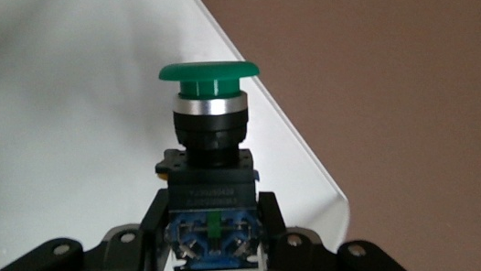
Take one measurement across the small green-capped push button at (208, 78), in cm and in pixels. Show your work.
Physical size ≈ 1.4 cm
Edge pixels: (208, 61), (210, 98)
Apparent size = √((210 − 208)² + (98 − 61)²) = 37 px
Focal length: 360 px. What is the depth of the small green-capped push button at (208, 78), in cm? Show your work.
Depth = focal length × physical size ÷ apparent size = 360 × 1.4 ÷ 37 = 13.6 cm
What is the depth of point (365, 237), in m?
0.345
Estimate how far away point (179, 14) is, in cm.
23.4
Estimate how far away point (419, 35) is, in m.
0.347
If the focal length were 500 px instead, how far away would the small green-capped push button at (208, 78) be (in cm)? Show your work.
Depth = focal length × physical size ÷ apparent size = 500 × 1.4 ÷ 37 = 18.9 cm
